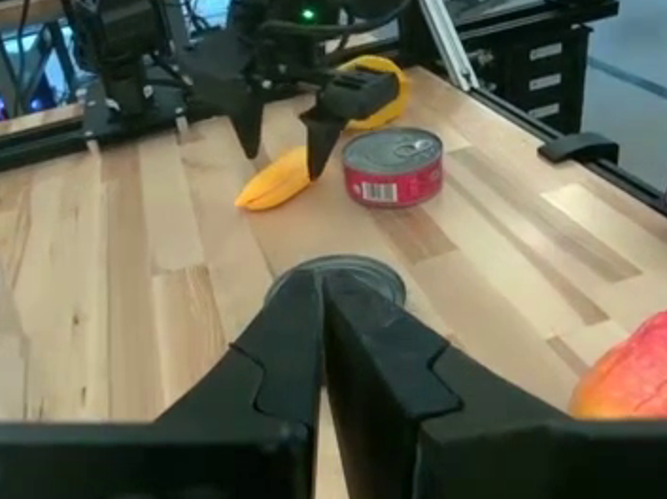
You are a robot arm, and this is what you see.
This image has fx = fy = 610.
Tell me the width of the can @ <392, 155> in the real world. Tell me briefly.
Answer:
About 77 mm, judging by the image.
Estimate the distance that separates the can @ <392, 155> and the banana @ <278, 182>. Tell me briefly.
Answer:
Estimated: 98 mm.
